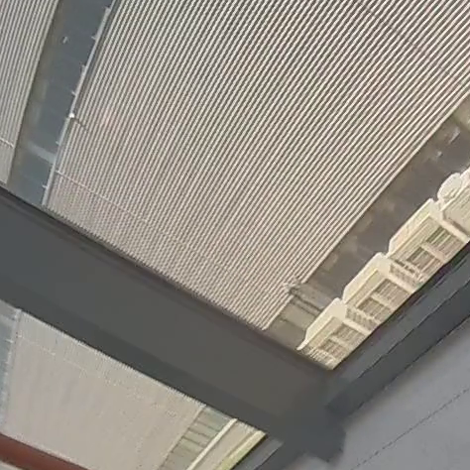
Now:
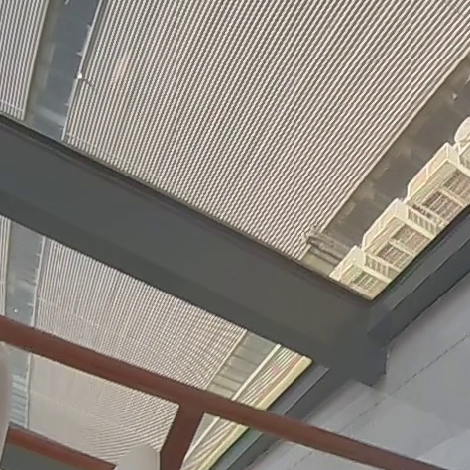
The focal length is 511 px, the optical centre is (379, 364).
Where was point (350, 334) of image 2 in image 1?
[307, 407]
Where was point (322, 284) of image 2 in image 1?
[282, 353]
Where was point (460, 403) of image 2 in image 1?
out of view
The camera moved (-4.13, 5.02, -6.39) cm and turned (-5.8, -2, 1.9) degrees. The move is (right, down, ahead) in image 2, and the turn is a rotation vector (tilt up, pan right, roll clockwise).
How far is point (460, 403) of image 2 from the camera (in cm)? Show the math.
Same point in image 1: out of view, so can't triangulate
Estimated depth ≈ 73.3 cm
